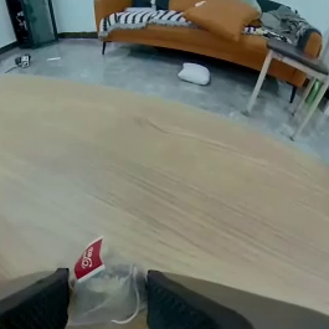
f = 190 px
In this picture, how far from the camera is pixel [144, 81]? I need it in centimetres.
126.5 centimetres
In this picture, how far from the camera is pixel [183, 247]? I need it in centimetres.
11.9 centimetres
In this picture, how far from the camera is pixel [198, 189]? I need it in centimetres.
15.3 centimetres
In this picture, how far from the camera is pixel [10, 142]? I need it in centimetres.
15.9 centimetres
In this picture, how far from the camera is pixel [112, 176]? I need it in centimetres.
14.8 centimetres
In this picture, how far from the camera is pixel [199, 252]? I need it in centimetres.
11.9 centimetres
